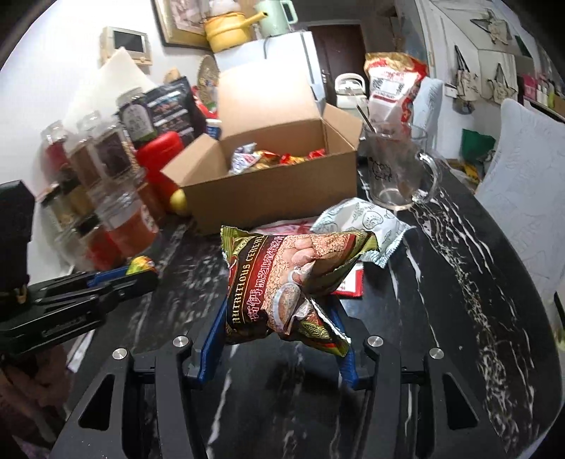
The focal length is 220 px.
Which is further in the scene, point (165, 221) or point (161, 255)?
point (165, 221)

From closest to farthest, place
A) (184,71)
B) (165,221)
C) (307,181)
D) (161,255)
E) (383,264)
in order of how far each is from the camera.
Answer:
(383,264)
(307,181)
(161,255)
(165,221)
(184,71)

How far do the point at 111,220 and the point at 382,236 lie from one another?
362 mm

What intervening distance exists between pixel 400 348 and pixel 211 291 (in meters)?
0.203

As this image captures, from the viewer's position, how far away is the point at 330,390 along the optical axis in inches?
5.28

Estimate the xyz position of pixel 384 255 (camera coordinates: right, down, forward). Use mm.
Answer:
(103, 14, 194)

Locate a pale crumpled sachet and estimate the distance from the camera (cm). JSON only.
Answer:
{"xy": [364, 222], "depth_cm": 21.2}

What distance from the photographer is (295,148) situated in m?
0.457

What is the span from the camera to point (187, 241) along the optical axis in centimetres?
32.3

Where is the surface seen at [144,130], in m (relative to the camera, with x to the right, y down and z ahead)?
(-0.245, -0.201, 0.305)

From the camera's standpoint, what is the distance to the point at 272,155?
1.396 feet

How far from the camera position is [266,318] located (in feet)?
0.278

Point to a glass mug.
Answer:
(396, 173)

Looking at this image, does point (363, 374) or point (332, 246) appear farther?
point (332, 246)

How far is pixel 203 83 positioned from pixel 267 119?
0.408 m

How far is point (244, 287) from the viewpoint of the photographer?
9.4 centimetres

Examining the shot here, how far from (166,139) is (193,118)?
13.2 centimetres

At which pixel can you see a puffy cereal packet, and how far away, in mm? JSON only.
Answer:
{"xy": [283, 279], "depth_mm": 88}

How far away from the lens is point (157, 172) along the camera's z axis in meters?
0.349

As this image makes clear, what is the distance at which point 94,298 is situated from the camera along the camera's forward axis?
0.097m
